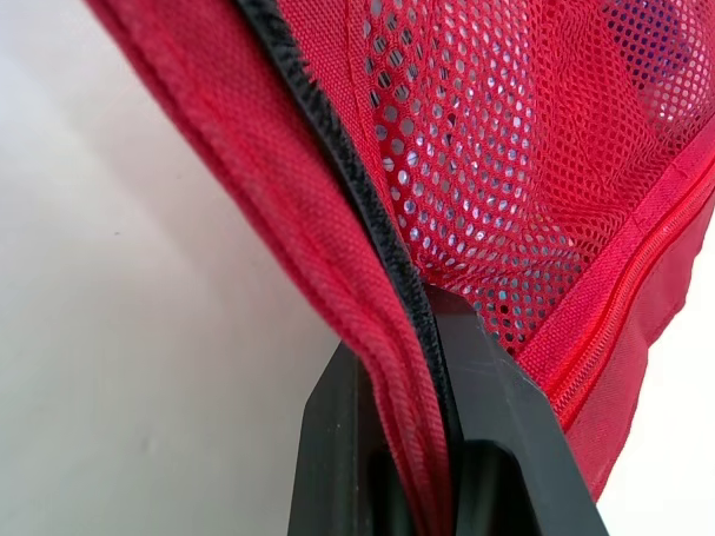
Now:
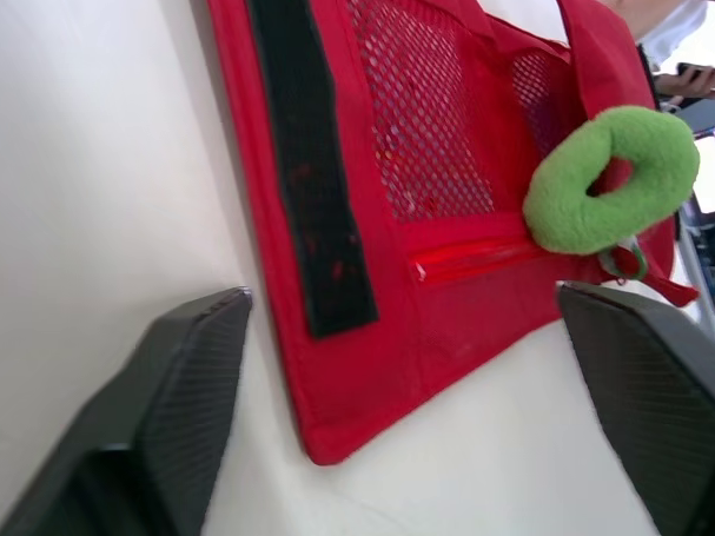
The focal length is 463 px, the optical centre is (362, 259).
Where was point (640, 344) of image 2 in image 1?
on the gripper
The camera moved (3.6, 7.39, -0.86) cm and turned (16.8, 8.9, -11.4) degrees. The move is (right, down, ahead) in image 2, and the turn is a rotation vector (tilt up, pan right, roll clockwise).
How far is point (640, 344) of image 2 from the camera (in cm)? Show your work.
Match in image 1: it moves with the camera, so can't triangulate
Depth: about 7.1 cm
